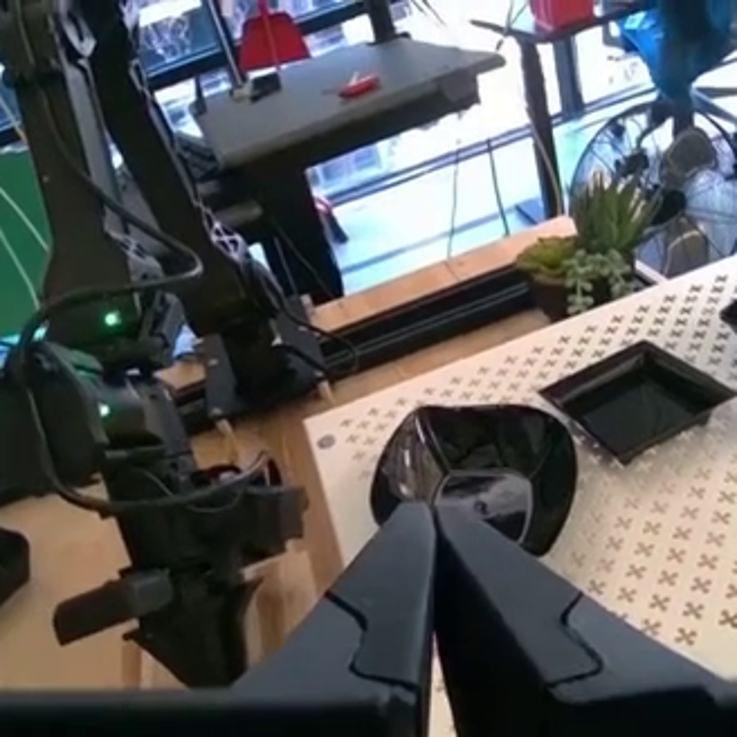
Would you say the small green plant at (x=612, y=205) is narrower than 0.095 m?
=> yes
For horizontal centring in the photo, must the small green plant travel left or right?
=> left
